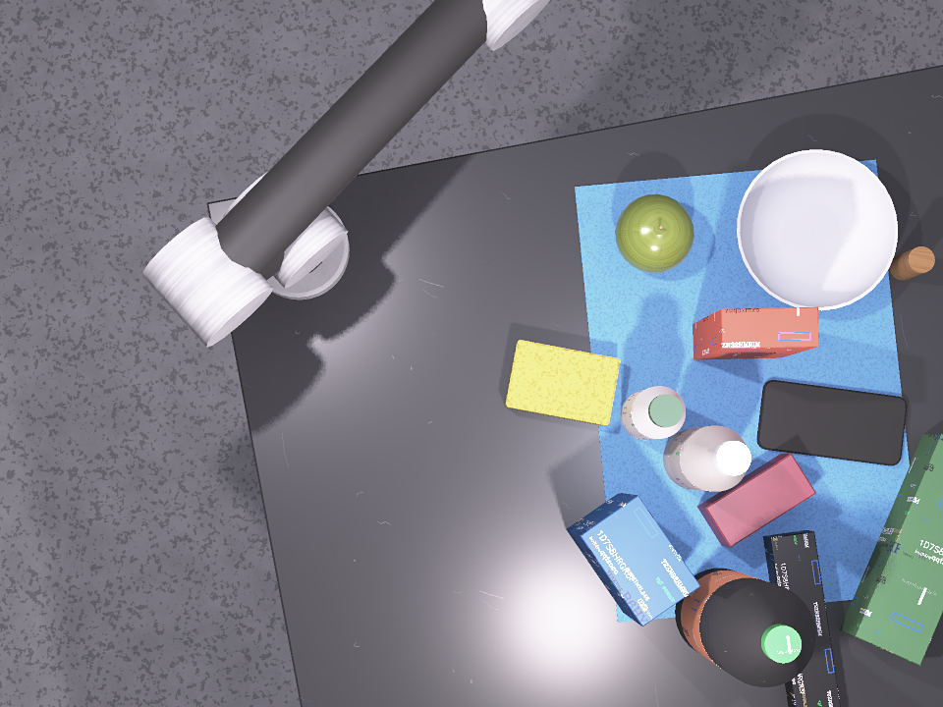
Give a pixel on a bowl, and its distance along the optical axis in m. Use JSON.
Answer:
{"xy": [817, 230], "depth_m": 1.783}

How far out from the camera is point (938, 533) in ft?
5.60

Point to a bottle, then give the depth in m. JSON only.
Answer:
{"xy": [748, 626], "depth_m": 1.491}

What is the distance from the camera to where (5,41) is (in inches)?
95.04

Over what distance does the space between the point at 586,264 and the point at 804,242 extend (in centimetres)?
21.8

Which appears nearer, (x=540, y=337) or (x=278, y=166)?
(x=278, y=166)

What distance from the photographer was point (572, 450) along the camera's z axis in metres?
1.77

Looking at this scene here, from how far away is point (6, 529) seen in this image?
2.37 metres

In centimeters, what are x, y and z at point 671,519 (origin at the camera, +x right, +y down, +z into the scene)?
(19.7, 16.4, 176.6)

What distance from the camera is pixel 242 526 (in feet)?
7.82

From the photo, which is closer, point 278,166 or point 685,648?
point 278,166

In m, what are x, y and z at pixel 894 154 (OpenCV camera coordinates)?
(0.423, -0.199, 1.796)

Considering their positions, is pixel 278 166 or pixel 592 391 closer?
pixel 278 166

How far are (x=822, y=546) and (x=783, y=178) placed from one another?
365 millimetres

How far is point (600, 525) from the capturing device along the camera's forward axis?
1604mm

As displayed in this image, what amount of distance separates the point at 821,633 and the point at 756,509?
137mm

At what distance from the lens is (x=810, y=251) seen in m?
1.78

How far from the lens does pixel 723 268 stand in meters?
1.78

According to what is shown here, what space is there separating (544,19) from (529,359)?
0.83m
